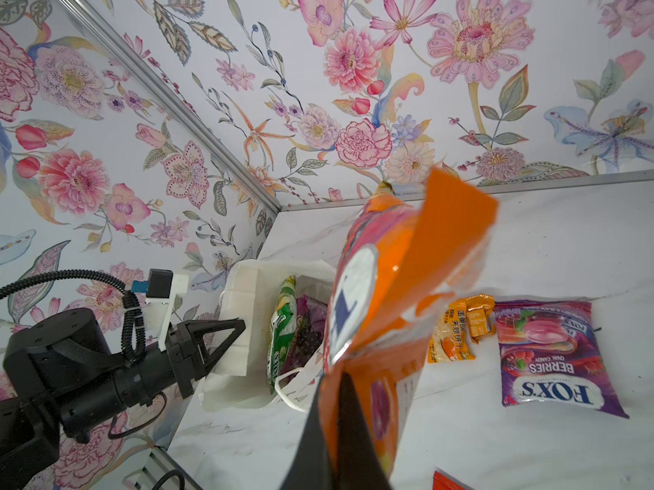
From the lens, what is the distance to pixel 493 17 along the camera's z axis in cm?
39.4

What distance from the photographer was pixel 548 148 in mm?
530

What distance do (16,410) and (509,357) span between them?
1.993ft

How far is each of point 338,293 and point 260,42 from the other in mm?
617

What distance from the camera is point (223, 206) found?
902 mm

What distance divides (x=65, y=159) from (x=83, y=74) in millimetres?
187

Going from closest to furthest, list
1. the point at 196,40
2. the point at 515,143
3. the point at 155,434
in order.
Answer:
1. the point at 515,143
2. the point at 196,40
3. the point at 155,434

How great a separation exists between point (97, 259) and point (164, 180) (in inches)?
9.52

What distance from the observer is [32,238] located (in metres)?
0.567

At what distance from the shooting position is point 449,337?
0.481 m

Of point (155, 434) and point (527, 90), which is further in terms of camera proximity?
point (155, 434)

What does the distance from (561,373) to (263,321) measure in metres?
0.434

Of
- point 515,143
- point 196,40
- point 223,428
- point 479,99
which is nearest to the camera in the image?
point 479,99

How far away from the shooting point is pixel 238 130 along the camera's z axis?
30.85 inches

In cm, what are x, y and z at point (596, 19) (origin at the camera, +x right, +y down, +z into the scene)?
(37.5, -29.2, 35.8)

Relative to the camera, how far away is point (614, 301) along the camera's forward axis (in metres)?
0.407

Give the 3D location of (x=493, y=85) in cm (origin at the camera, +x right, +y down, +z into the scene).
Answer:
(29.8, -26.8, 47.2)

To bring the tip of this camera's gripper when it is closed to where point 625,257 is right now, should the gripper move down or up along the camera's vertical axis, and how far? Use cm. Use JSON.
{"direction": "up", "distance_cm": 2.8}

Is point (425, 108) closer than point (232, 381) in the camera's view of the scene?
No

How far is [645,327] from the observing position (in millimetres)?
378

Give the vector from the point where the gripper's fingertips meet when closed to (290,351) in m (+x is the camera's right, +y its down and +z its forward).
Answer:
(-0.060, 0.112, 0.351)

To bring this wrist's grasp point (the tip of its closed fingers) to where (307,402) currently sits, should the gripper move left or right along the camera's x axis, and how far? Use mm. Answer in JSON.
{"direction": "left", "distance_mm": 24}

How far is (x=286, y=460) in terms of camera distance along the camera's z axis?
1.804 ft

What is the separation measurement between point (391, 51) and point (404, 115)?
12.8 centimetres

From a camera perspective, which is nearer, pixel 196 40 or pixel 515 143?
pixel 515 143

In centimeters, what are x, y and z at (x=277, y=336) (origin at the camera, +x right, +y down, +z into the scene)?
(-7.6, 13.1, 43.2)

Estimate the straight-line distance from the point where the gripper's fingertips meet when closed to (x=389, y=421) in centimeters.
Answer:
2.6
